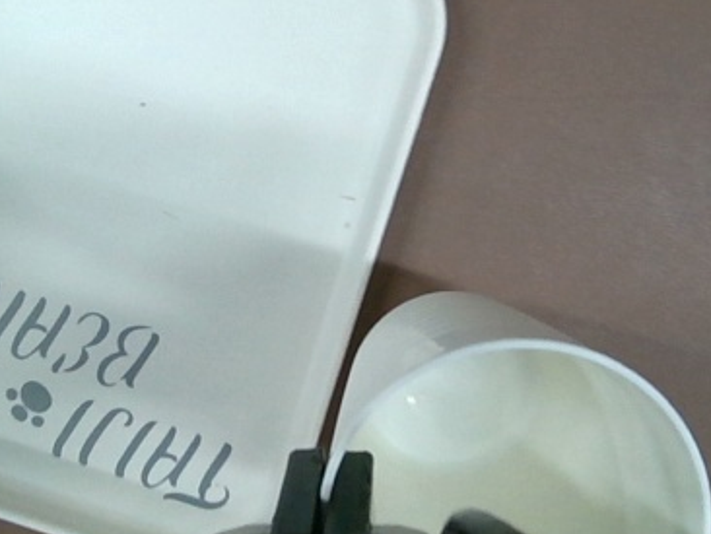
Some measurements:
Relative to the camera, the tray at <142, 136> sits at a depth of 251 mm.
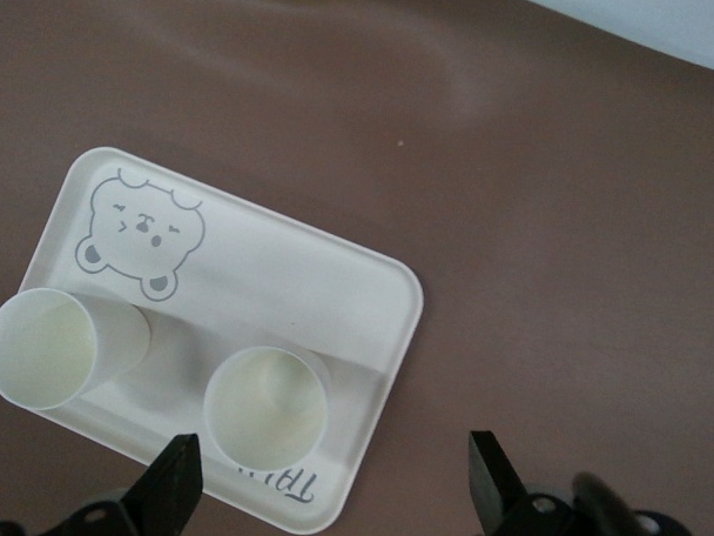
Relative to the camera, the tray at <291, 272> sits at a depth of 362 mm.
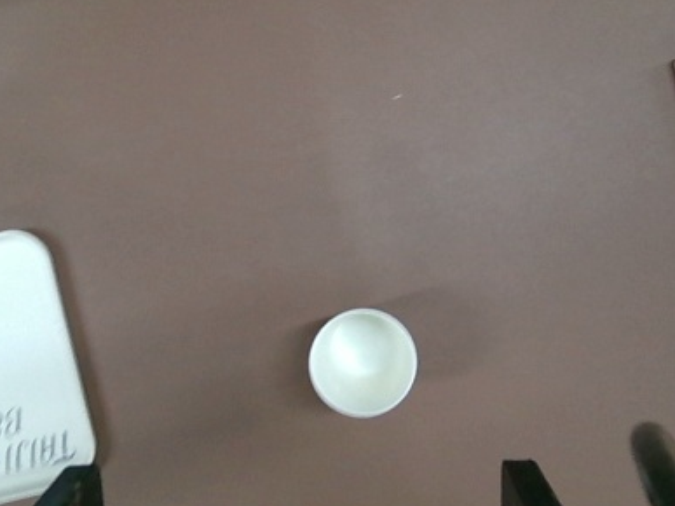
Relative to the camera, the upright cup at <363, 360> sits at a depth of 502 mm.
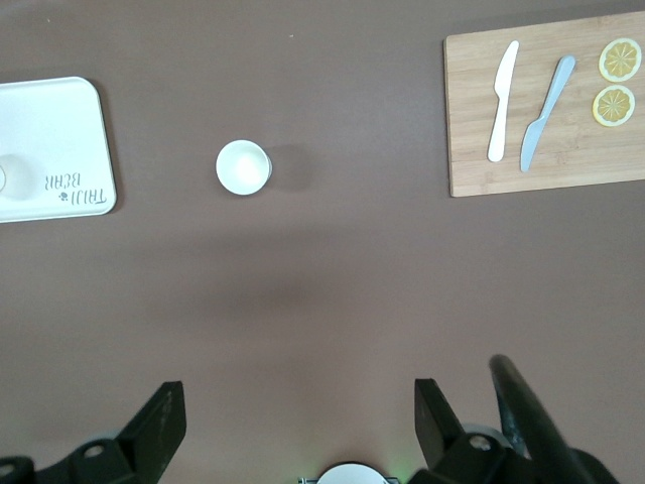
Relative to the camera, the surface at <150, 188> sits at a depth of 652 mm.
